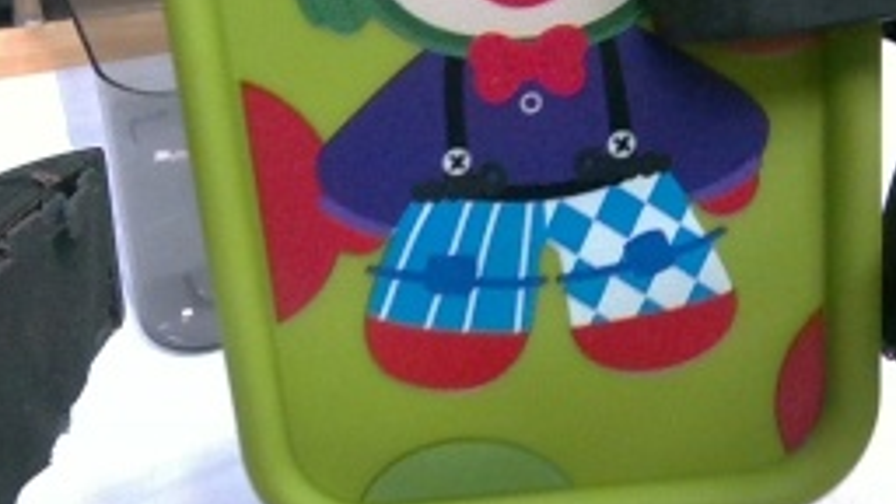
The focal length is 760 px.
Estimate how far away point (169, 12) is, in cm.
7.2
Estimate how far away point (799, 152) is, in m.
0.076
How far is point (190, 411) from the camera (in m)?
0.229
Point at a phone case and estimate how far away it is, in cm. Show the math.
Position in the image: (540, 208)
Edge pixels: (193, 147), (878, 106)
Apparent size = sqrt((878 - 193)^2 + (147 - 106)^2) = 686 px
Actual size: about 6.7 cm
Distance = focal length * actual size / apparent size = 760 * 6.7 / 686 = 7.4 cm
